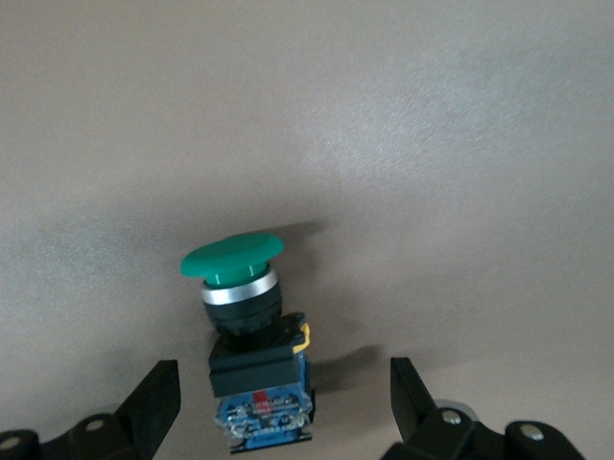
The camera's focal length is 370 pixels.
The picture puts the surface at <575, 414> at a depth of 16.9 cm.
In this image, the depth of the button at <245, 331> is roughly 13.9 cm.
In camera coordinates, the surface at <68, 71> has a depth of 15.2 cm.
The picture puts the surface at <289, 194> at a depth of 15.8 cm.
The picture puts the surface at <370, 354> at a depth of 16.7 cm.
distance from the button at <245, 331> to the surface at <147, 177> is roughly 7.8 cm
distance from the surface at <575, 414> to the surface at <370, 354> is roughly 9.9 cm
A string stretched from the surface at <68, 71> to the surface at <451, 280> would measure 18.4 cm.
